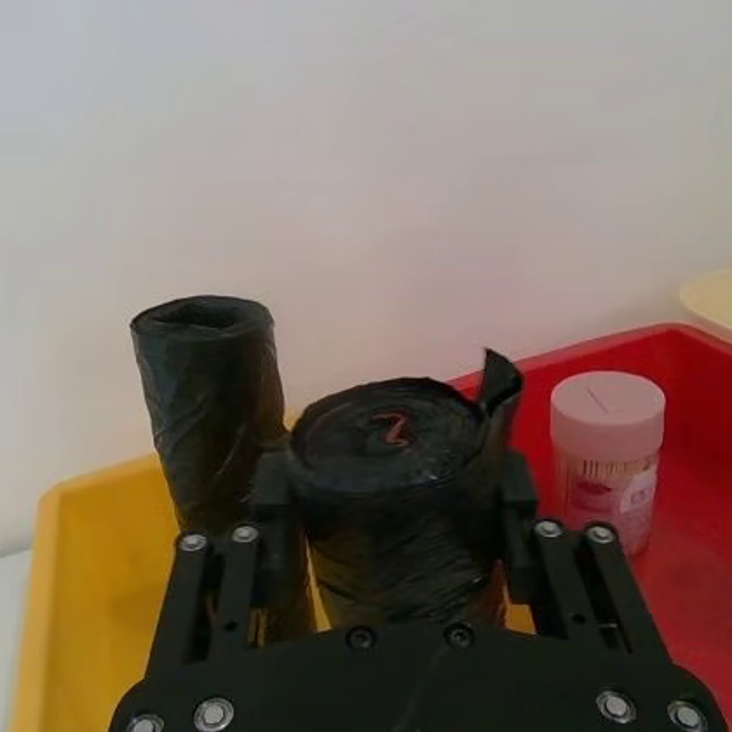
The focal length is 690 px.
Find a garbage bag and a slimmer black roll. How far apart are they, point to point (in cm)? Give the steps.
Garbage bag: pixel (393, 523), depth ≈ 15.4 cm
Slimmer black roll: pixel (208, 419), depth ≈ 23.4 cm
Difference across the image ≈ 6.5 cm
Depth difference = 23.4 - 15.4 = 8.0 cm
Total distance = √(difference across the image² + depth difference²) = √(6.5² + 8.0²) = 10.3 cm
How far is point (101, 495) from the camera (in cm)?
34.5
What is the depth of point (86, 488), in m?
0.342
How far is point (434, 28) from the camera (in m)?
0.356
